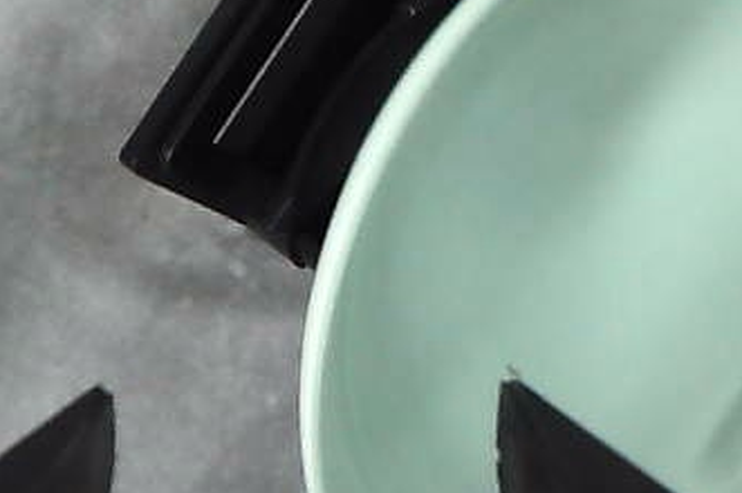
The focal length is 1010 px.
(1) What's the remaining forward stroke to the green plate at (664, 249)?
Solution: Around 112mm
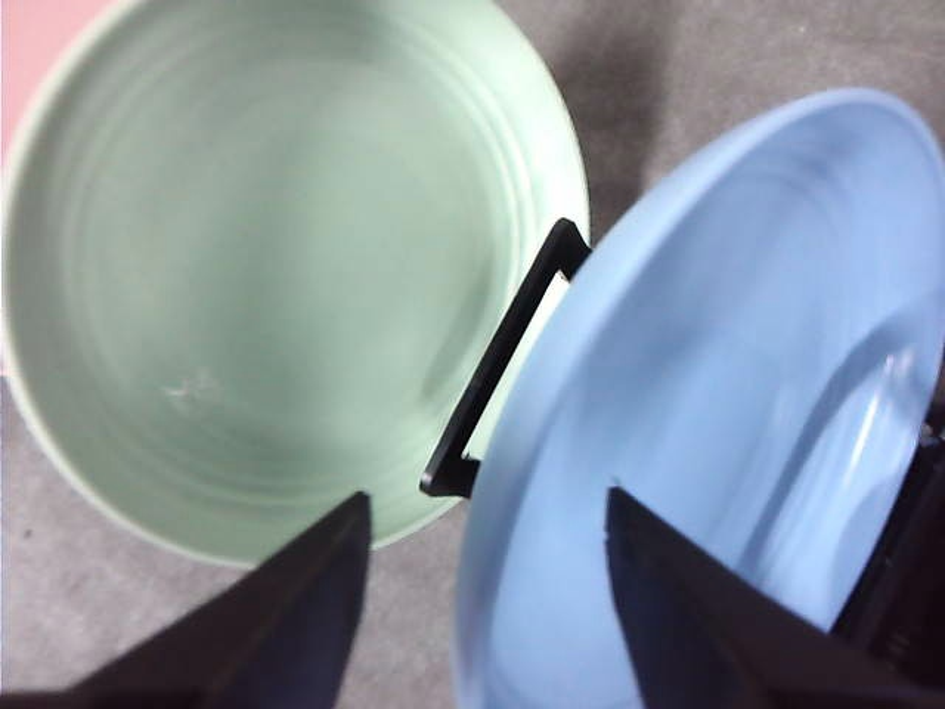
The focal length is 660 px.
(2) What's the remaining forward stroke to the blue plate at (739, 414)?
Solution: Around 71mm
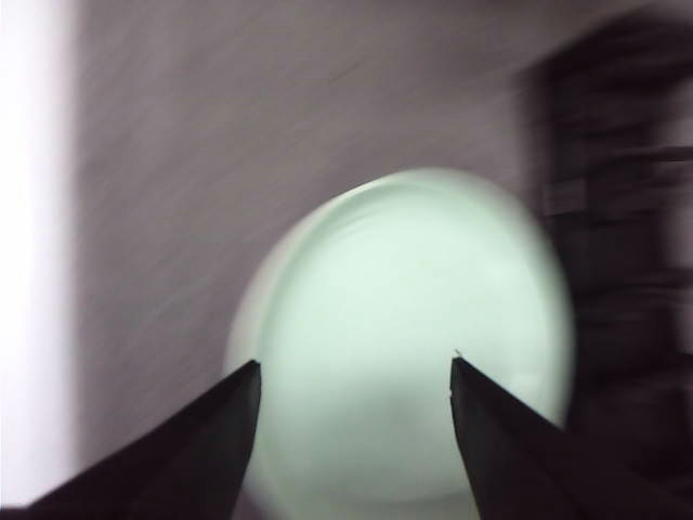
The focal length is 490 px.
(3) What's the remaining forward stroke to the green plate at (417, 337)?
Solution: Around 147mm
